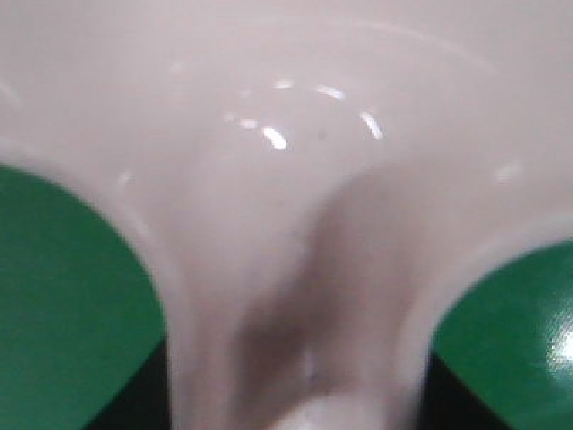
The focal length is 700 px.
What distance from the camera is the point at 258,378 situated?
0.105 m

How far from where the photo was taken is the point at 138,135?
12.4 centimetres

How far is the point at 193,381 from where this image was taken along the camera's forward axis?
0.310 feet

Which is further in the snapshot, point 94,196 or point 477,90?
point 94,196

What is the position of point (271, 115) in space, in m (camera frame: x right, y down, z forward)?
(-0.003, -0.017, 0.115)

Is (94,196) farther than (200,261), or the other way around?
(94,196)

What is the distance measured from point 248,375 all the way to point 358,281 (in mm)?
23

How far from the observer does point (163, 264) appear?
15.1 cm

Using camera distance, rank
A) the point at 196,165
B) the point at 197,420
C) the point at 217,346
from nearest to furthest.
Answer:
the point at 197,420 → the point at 196,165 → the point at 217,346

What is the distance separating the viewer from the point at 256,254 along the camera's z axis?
0.113m

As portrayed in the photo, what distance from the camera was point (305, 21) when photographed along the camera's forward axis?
0.113 metres

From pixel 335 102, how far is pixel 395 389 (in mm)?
46

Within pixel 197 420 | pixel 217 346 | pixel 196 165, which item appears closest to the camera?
pixel 197 420

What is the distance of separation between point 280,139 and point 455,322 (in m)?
0.108

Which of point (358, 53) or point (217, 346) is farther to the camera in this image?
point (217, 346)

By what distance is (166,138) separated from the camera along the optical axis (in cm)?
11.9

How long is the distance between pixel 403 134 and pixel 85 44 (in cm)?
5.5

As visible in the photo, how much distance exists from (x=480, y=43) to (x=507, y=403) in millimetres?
147

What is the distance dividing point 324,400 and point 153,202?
5.8 centimetres

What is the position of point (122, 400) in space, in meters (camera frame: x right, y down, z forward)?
(-0.021, 0.023, 0.089)

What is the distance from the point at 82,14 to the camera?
11.5cm

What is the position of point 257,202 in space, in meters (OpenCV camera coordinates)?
(-0.005, -0.002, 0.114)

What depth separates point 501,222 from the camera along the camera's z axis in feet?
0.449
